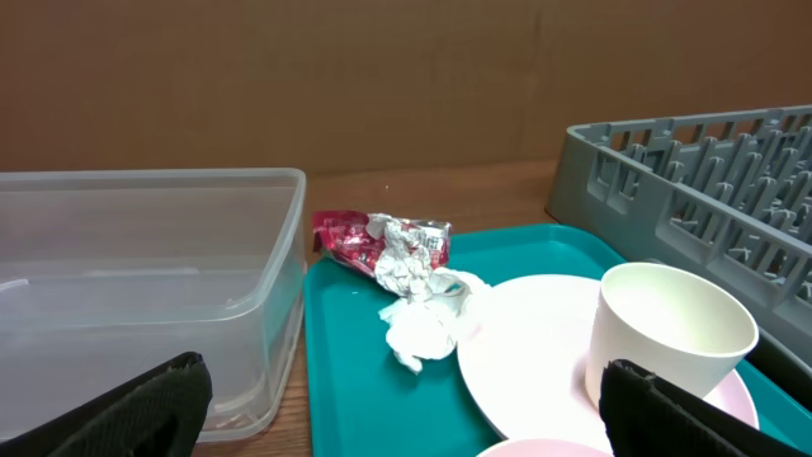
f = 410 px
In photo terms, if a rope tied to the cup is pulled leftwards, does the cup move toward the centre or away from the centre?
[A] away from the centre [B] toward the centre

B

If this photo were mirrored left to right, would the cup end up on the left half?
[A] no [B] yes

B

